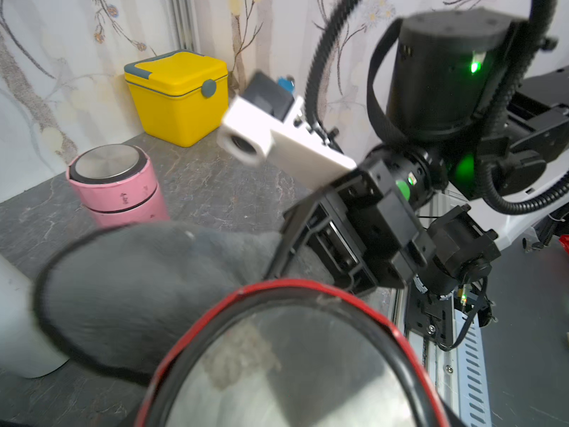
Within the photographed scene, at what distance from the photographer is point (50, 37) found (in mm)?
473

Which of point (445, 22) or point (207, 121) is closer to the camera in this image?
point (445, 22)

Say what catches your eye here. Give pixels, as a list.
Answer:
- steel-topped lid (281, 369)
- cloth (141, 291)

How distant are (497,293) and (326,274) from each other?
48.1cm

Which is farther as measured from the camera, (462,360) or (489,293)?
(489,293)

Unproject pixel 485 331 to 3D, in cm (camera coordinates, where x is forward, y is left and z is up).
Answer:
(38.1, -33.4, -18.3)

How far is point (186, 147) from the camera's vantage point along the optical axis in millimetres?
643

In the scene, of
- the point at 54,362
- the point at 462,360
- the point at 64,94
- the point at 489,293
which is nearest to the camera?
the point at 54,362

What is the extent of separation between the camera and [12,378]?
0.289 meters

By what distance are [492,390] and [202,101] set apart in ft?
2.537

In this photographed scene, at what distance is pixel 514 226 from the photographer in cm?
28.3

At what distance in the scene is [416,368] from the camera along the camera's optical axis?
0.065 m

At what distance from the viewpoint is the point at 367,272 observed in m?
0.142

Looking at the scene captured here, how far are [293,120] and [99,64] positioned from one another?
640 millimetres

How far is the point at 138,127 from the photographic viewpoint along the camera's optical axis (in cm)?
68.5

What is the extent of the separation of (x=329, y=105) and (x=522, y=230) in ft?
1.622

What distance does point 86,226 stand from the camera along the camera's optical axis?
17.43 inches

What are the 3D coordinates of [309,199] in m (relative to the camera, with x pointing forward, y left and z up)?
(0.145, -0.016, 0.008)
